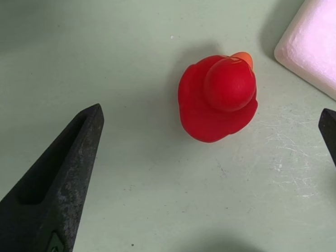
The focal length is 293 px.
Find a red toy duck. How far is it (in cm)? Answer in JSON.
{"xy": [218, 99], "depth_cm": 14.6}
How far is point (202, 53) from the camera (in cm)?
17.9
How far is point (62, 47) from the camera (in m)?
0.176
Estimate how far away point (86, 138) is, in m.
0.101
